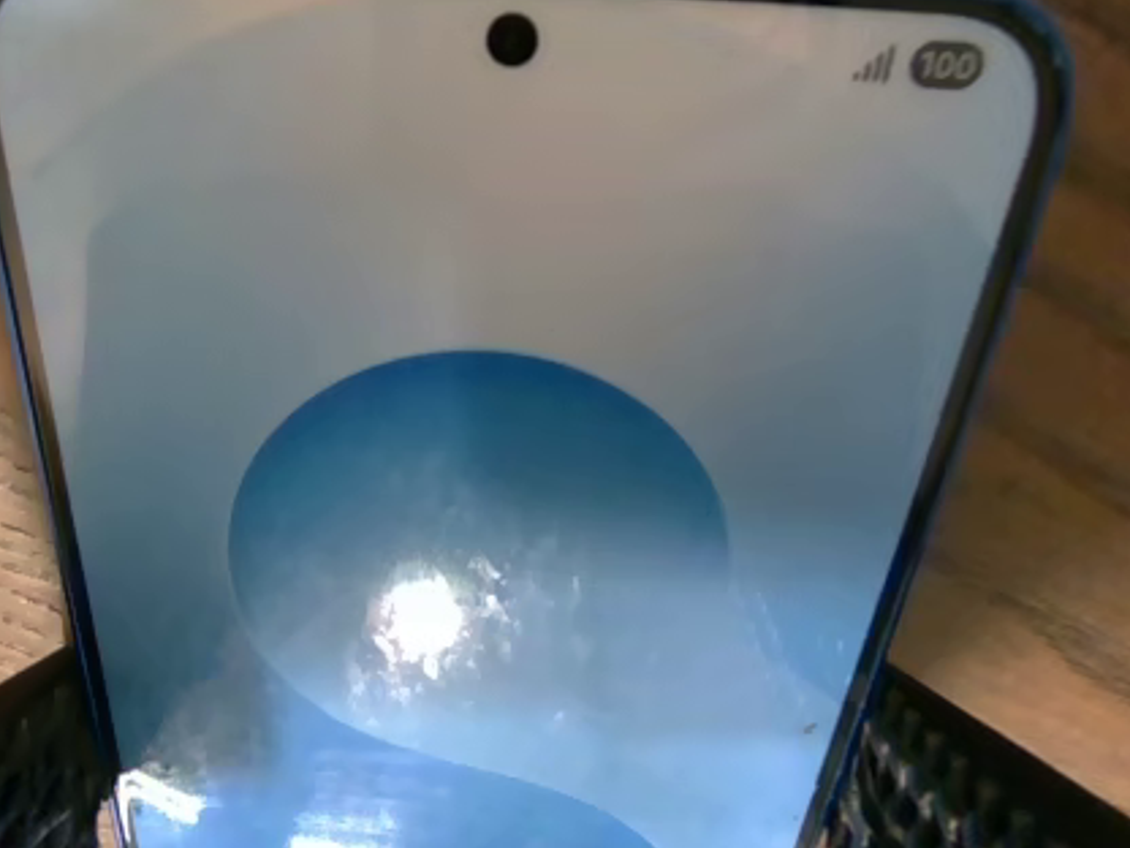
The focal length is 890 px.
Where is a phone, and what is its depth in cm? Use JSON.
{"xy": [512, 240], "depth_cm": 6.7}
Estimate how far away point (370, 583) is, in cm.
8.1
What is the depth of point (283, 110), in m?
0.064
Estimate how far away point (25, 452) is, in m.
0.083
